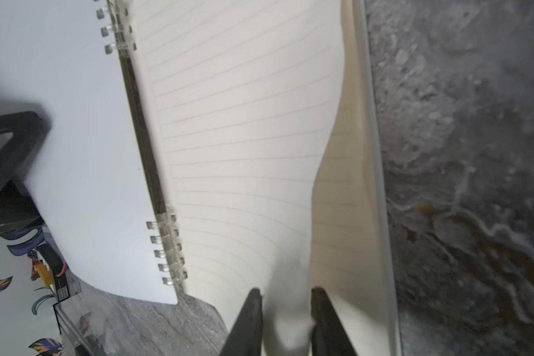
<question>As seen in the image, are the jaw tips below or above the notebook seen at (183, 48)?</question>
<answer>below</answer>
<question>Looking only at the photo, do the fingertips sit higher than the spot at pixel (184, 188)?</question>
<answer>no</answer>
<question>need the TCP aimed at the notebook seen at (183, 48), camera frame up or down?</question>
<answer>up</answer>
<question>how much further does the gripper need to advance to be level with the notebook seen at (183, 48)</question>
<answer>2.9 inches</answer>
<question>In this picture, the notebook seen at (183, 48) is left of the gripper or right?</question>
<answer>left</answer>
